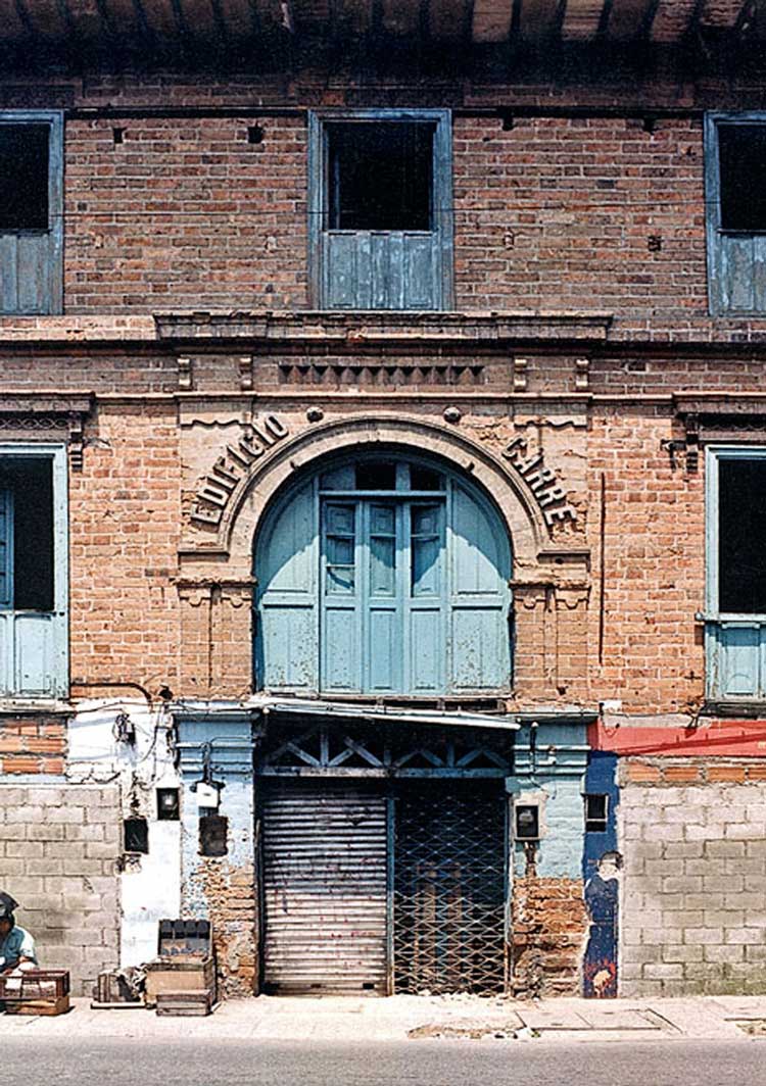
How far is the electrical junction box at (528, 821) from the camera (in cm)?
1276.6
